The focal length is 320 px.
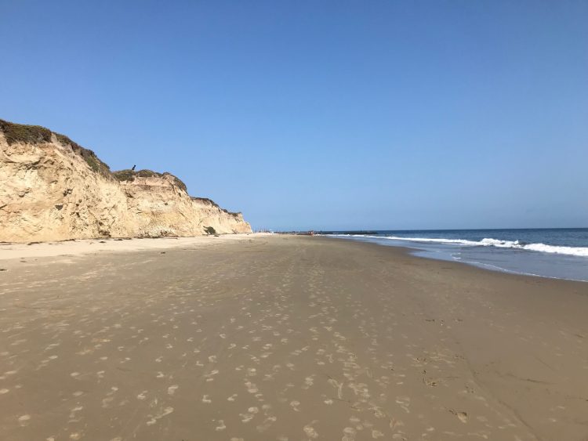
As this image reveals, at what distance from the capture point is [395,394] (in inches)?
166

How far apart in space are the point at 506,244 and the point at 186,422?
48.6 metres

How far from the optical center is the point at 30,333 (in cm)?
594

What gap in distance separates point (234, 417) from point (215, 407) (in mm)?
306

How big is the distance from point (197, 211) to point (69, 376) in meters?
57.9

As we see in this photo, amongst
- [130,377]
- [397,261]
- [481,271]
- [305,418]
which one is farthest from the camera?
[397,261]

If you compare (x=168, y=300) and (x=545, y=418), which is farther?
(x=168, y=300)

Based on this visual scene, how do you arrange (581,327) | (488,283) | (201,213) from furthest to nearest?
1. (201,213)
2. (488,283)
3. (581,327)

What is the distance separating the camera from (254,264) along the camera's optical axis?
17.8 m

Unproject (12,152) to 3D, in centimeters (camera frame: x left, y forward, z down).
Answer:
(2067, 2389, -502)

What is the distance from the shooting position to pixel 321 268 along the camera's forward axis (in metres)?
17.2

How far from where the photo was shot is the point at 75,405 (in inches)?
147

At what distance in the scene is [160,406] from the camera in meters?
3.79

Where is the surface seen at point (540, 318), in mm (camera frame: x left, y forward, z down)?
(-6077, 8008, 2415)

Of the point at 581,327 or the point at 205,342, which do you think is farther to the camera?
the point at 581,327

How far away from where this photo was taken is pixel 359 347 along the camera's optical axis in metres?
5.88

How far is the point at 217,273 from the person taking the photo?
13.9 meters

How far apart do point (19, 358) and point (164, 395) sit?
8.75ft

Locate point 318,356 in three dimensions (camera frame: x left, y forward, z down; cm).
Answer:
(-41, 543, 228)

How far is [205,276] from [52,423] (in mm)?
9665

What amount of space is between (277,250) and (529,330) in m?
24.2

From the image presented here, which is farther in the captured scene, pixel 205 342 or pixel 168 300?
pixel 168 300

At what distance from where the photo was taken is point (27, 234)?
77.9 feet
